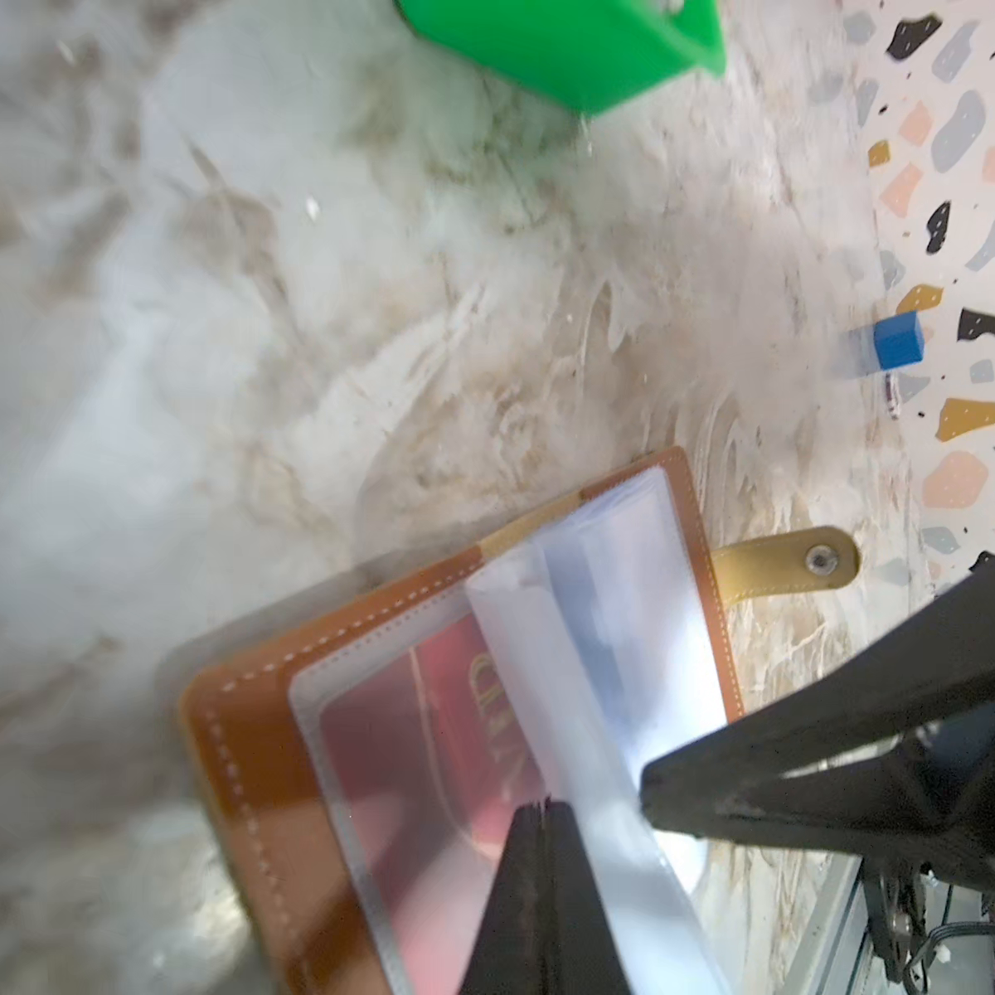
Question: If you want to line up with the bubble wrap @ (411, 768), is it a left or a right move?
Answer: Not visible

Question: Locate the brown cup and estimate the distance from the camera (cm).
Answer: Not visible

